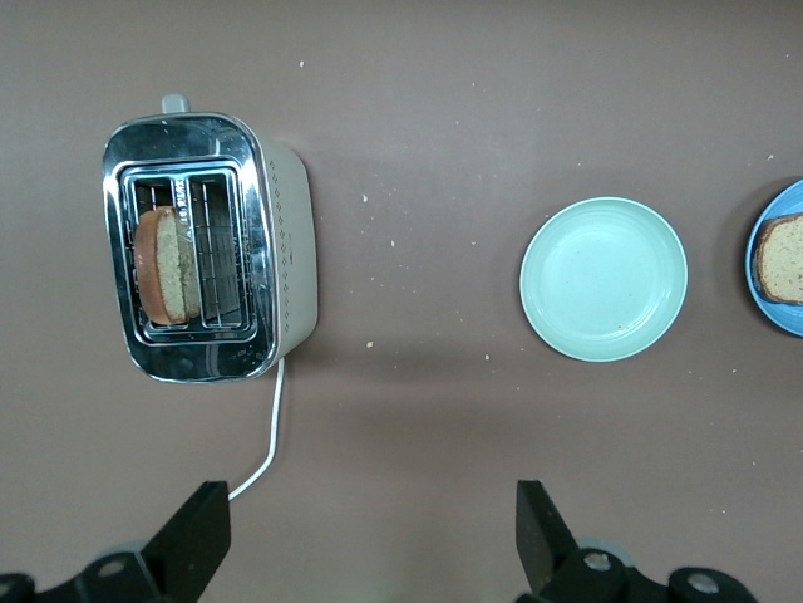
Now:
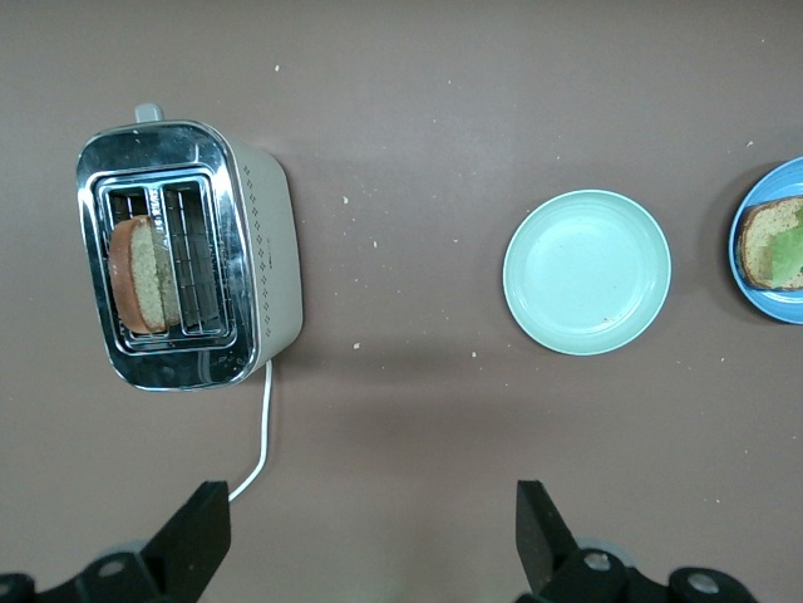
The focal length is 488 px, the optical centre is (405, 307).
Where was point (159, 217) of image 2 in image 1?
[184, 209]
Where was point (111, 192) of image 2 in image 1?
[136, 182]
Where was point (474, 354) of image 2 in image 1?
[487, 357]
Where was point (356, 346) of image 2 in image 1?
[370, 344]
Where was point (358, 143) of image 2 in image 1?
[379, 142]
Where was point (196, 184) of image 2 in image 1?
[222, 176]
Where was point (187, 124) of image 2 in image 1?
[216, 117]
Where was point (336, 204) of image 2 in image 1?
[356, 202]
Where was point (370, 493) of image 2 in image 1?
[377, 492]
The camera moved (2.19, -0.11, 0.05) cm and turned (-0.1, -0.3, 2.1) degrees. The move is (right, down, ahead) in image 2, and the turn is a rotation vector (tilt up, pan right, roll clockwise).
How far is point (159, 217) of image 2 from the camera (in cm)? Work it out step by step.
Match in image 1: (184, 209)
Lens distortion: small
With the camera's turn undone = (184, 209) rotated by (0.1, 0.3, -2.1) degrees = (184, 216)
Disparity in x = 184 - 159 = 25 px
Pixels from centre = 184 - 405 = -221 px
Depth = (focal length * move right - pixels from centre * move ahead) / disparity = (488 * 2.19 - (-221) * 0.05) / 25 = (1068.72 - (-11.05)) / 25 = 1079.77 / 25 = 43.2 cm
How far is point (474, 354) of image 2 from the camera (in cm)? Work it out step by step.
Match in image 1: (487, 357)
Lens distortion: small
With the camera's turn undone = (487, 357) rotated by (0.1, 0.3, -2.1) degrees = (491, 353)
Disparity in x = 491 - 474 = 17 px
Pixels from centre = 491 - 405 = 86 px
Depth = (focal length * move right - pixels from centre * move ahead) / disparity = (488 * 2.19 - 86 * 0.05) / 17 = (1068.72 - 4.3) / 17 = 1064.42 / 17 = 62.6 cm
